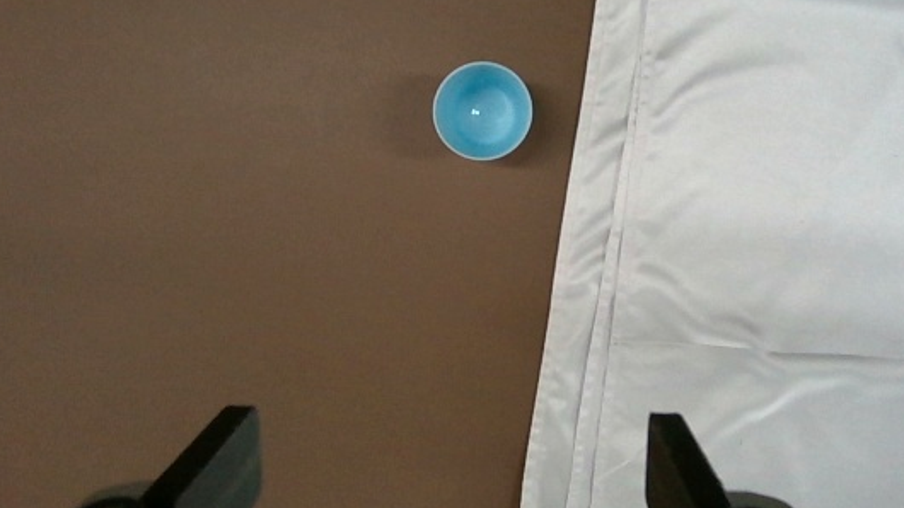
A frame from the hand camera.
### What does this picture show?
A small blue bowl or cup sits on a brown surface beside a white cloth, with two dark gripper fingers at the bottom edge.

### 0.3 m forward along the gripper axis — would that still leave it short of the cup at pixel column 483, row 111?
Yes.

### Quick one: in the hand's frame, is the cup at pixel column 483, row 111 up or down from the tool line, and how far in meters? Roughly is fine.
Up 0.10 m.

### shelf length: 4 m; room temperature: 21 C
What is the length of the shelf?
The shelf is 4 m long.

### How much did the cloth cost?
Can't tell from the photo.

